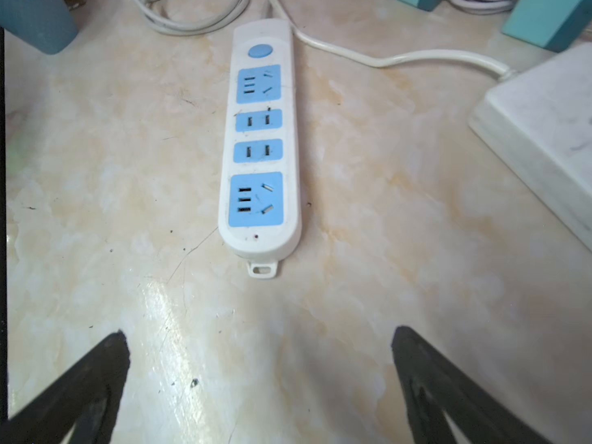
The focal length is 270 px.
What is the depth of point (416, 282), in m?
0.162
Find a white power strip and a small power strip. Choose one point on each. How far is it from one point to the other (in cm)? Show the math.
White power strip: at (569, 121), depth: about 15.5 cm
Small power strip: at (260, 224), depth: about 16.4 cm
Gap across the image: about 18.4 cm
Depth gap = 16.4 - 15.5 = 0.9 cm
Total distance = sqrt(gap across the image^2 + depth gap^2) = sqrt(18.4^2 + 0.9^2) = 18.4 cm
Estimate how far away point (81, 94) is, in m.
0.285
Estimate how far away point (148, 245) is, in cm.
20.3
